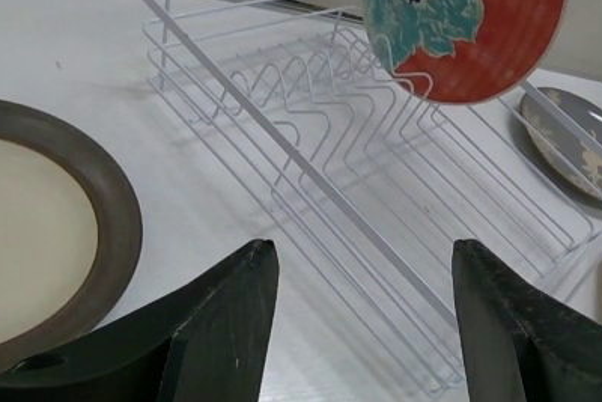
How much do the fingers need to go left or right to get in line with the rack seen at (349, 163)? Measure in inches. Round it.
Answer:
Left: 1 in
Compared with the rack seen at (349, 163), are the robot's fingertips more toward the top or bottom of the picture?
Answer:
Bottom
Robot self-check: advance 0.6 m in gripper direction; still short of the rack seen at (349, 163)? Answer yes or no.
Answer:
No
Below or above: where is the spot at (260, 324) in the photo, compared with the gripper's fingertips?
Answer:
Below
